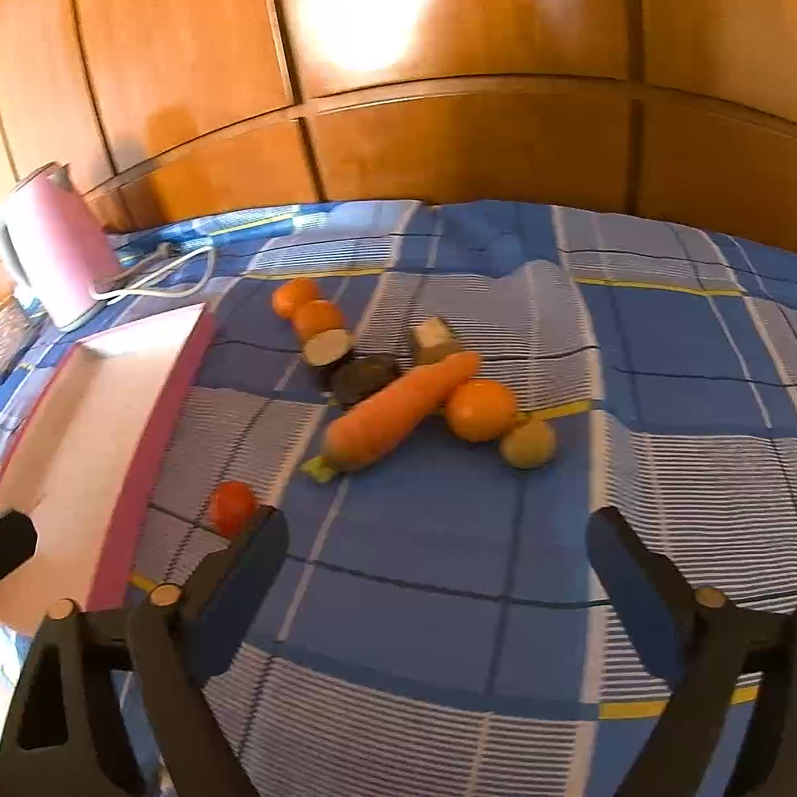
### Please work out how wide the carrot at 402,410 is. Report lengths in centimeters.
Around 2.7 centimeters

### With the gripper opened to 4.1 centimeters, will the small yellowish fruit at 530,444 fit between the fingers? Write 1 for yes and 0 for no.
1

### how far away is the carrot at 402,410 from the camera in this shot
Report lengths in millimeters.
Around 215 millimeters

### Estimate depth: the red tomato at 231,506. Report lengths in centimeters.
Around 18.6 centimeters

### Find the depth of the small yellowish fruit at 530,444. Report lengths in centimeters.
Around 20.3 centimeters

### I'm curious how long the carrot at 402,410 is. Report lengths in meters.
Around 0.105 meters

